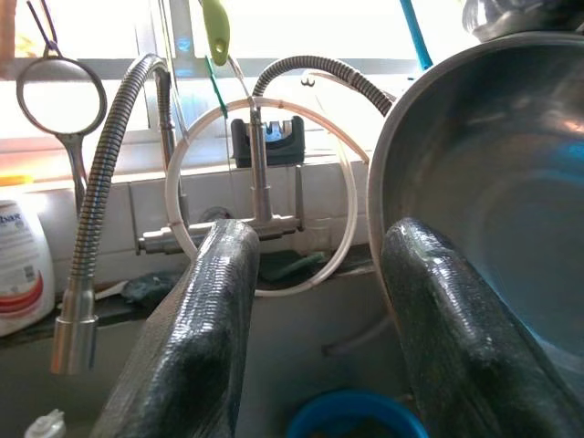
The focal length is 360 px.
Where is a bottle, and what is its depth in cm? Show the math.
Location: (27, 277)
Opposite edges: (27, 203), (27, 326)
Size in the image = 326 − 203 = 123 px
Physical size ≈ 12.4 cm
Depth = focal length × physical size / size in the image = 360 × 12.4 / 123 = 36.3 cm
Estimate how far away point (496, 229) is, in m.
0.170
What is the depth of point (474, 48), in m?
0.155
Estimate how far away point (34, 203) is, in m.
0.391
